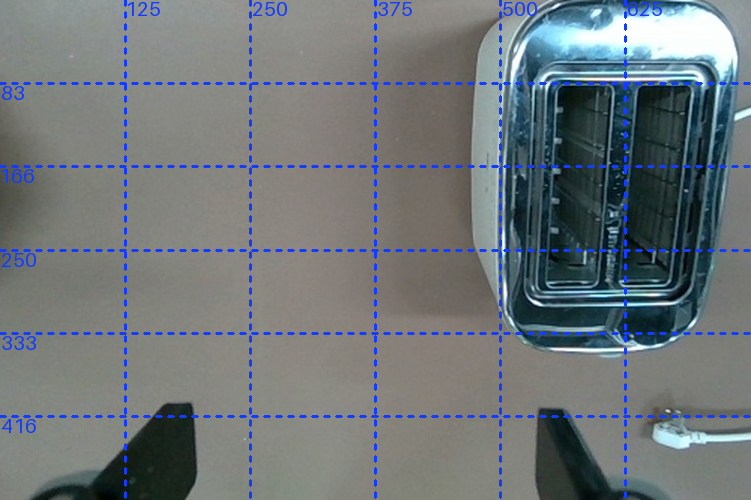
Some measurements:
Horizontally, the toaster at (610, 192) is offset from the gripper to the right.
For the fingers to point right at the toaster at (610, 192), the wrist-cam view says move up.
